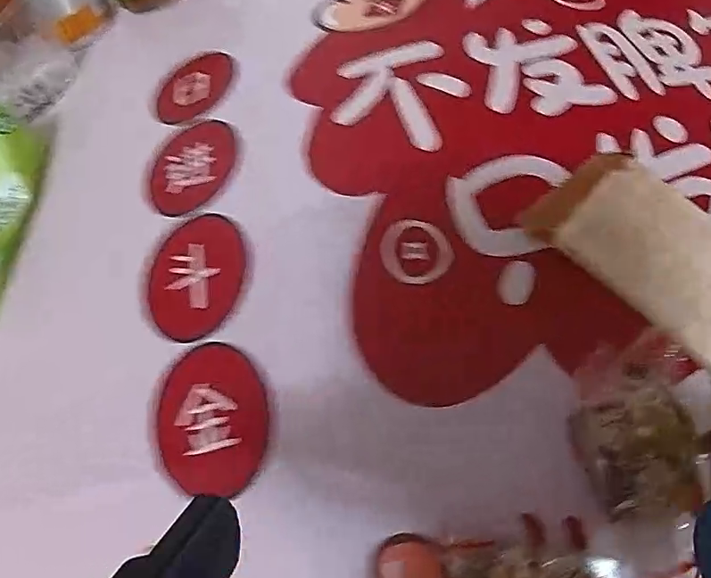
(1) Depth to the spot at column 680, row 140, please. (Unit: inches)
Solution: 8.8
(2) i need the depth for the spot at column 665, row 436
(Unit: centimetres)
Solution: 13.8
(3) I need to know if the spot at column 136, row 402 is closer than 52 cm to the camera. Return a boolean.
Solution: True
